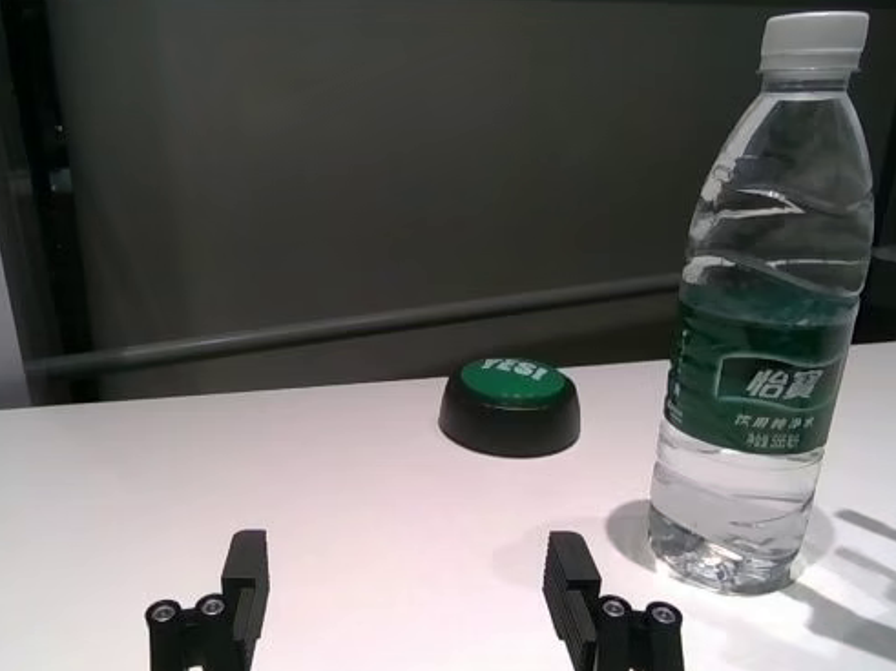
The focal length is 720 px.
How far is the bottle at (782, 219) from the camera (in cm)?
27.3
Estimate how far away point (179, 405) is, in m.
0.476
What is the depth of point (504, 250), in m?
0.995
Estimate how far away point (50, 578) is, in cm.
31.1
